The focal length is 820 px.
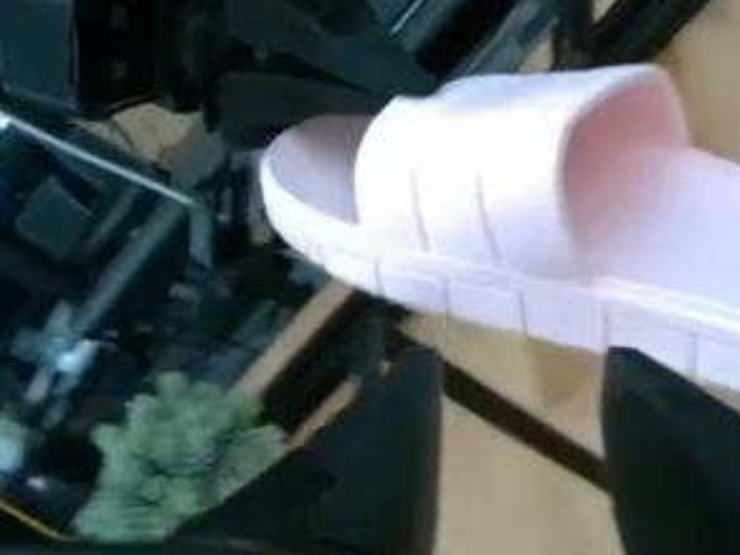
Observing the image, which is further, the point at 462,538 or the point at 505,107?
the point at 462,538

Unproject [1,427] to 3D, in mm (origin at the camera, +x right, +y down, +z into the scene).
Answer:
(-1020, 414, 2417)

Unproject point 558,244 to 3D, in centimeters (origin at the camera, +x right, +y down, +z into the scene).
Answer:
(5.3, -0.9, 22.6)

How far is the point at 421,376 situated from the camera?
0.095m

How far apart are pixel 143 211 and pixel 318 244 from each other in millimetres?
883

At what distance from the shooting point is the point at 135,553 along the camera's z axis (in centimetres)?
3.7

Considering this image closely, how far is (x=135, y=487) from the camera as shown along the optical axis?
1.908 feet

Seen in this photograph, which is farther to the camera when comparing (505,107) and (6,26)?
(6,26)

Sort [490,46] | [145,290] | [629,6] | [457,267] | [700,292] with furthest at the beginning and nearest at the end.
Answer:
[145,290] → [490,46] → [629,6] → [457,267] → [700,292]

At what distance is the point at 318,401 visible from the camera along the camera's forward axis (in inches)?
28.21

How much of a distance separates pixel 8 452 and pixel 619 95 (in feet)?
8.043

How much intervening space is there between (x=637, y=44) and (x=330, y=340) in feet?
1.170

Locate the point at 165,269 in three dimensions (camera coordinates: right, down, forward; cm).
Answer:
(-25.4, -1.1, 106.9)

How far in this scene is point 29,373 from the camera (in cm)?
263.6

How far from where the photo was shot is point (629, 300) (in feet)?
0.739

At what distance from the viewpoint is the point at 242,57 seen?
0.309m

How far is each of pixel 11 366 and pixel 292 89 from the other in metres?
2.626

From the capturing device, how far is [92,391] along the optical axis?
215.3 cm

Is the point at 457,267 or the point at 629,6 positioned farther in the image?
the point at 629,6

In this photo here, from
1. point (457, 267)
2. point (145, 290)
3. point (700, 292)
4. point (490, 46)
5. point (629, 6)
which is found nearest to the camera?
point (700, 292)

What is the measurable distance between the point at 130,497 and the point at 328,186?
0.380m

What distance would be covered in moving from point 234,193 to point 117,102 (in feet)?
0.203

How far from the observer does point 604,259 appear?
23.3cm
